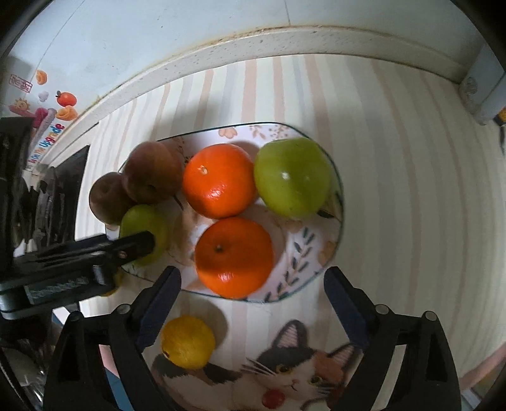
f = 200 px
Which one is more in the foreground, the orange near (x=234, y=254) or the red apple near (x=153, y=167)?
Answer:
orange
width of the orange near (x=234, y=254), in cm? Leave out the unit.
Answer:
5.8
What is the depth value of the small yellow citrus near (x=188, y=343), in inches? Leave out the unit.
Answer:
5.6
